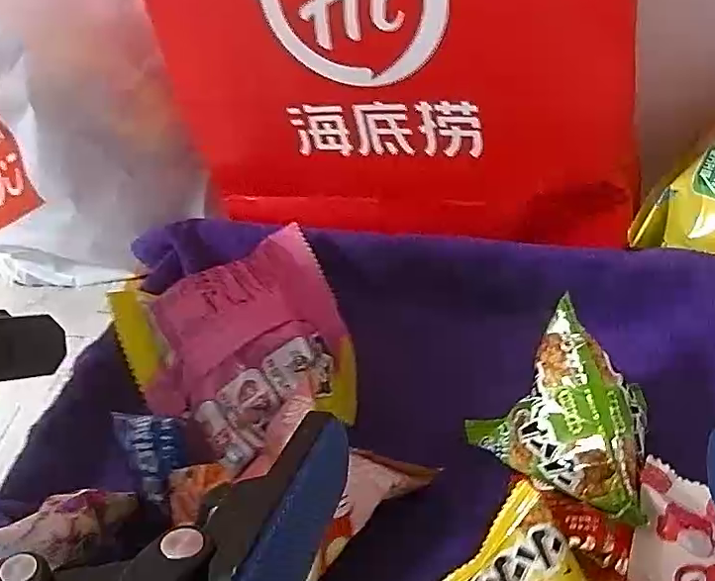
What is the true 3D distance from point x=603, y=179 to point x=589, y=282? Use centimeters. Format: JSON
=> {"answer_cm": 4.6}
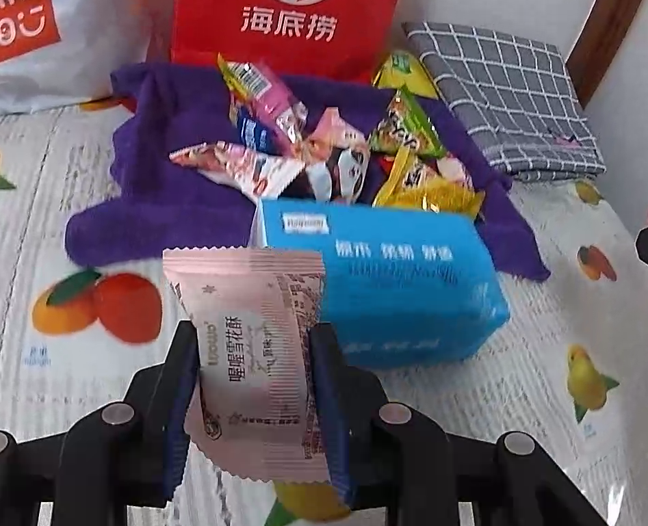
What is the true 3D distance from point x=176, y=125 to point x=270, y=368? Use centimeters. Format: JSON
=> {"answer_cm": 30.8}
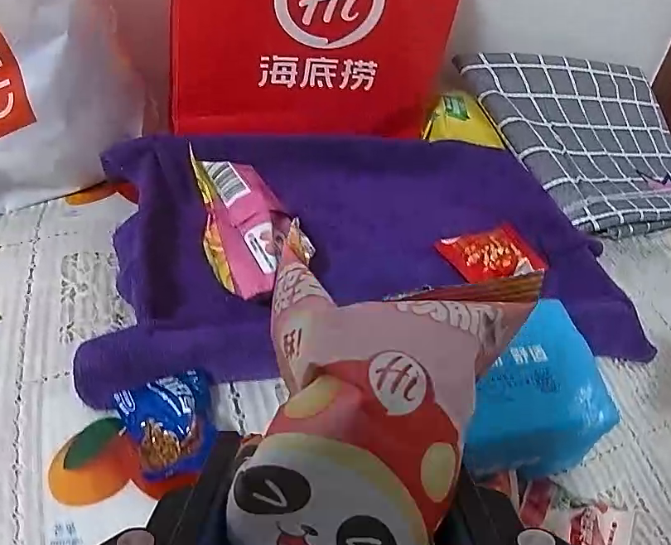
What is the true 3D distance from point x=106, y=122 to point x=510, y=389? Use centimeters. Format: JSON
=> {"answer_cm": 32.8}
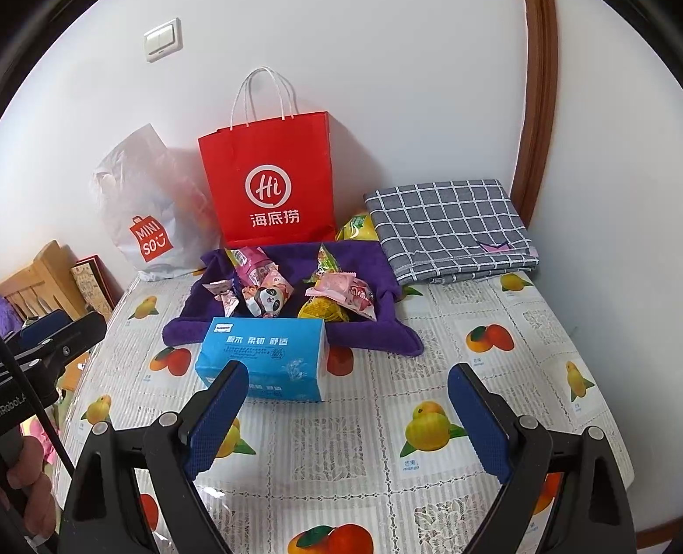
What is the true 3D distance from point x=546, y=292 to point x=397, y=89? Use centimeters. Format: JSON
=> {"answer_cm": 58.0}
